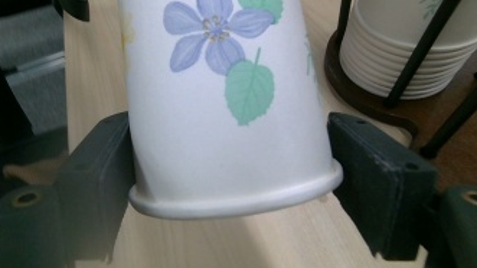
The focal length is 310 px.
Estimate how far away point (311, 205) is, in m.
0.183
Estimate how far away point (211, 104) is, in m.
0.063
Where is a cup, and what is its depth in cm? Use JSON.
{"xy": [224, 85], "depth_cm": 6.2}
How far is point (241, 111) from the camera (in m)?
0.062
